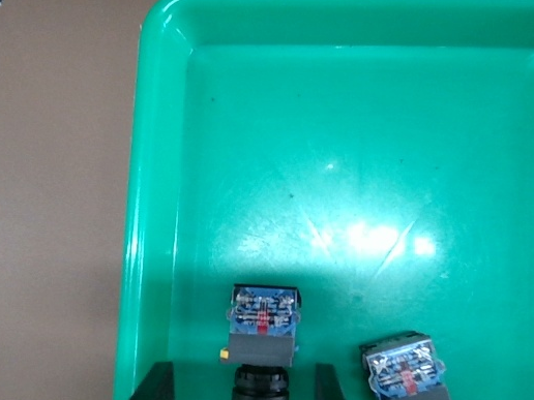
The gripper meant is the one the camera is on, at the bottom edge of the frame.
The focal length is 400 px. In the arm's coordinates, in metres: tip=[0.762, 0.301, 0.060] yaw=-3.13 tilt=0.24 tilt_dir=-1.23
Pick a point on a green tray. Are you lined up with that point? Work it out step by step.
Green tray: pixel (353, 145)
Going straight down, the gripper lands at: (255, 369)
Gap right in the image ~ 0.054 m
Gap up in the image ~ 0.119 m
Image right, in the arm's axes = (cos(yaw), sin(yaw)) = (cos(-3.13), sin(-3.13)) = (-1.000, -0.012)
Image up, in the arm's axes = (-sin(yaw), cos(yaw)) = (0.012, -1.000)
Move = gap right * image right + gap up * image up = 0.054 * (-1.000, -0.012) + 0.119 * (0.012, -1.000) = (-0.053, -0.120) m
Target = tip + move = (0.762, 0.301) + (-0.053, -0.120) = (0.709, 0.181) m
Length of the move = sqrt((-0.053)**2 + (-0.120)**2) = 0.131 m
Lined up (within 0.02 m)? 0.131 >= 0.02, so no
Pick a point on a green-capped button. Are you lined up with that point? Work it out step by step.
Green-capped button: pixel (261, 398)
Going straight down, the gripper lands at: (255, 369)
Gap right in the image ~ 0.003 m
Gap up in the image ~ -0.014 m
Image right, in the arm's axes = (cos(yaw), sin(yaw)) = (cos(-3.13), sin(-3.13)) = (-1.000, -0.012)
Image up, in the arm's axes = (-sin(yaw), cos(yaw)) = (0.012, -1.000)
Move = gap right * image right + gap up * image up = 0.003 * (-1.000, -0.012) + (-0.014) * (0.012, -1.000) = (-0.003, 0.014) m
Target = tip + move = (0.762, 0.301) + (-0.003, 0.014) = (0.759, 0.315) m
Length of the move = sqrt((-0.003)**2 + 0.014**2) = 0.014 m
Lined up (within 0.02 m)? 0.014 < 0.02, so yes
